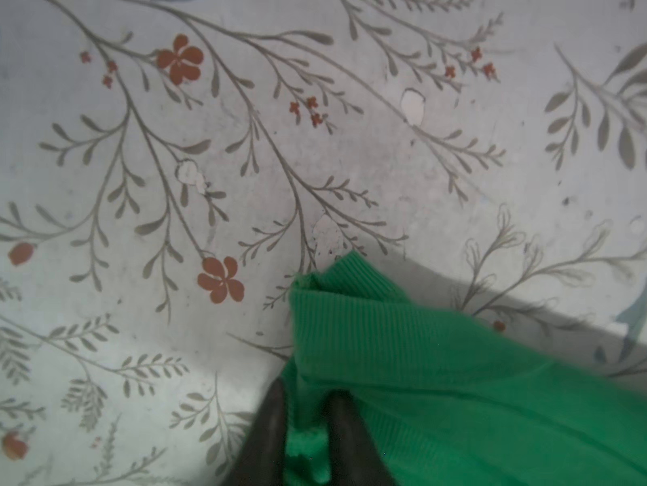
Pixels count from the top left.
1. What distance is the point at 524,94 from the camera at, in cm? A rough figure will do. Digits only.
10
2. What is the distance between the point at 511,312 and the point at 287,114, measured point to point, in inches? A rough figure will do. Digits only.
4
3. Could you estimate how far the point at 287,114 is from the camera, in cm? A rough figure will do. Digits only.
10
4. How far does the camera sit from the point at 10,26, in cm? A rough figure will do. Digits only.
9
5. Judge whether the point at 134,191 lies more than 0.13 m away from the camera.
No
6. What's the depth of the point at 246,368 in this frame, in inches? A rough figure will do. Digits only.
4
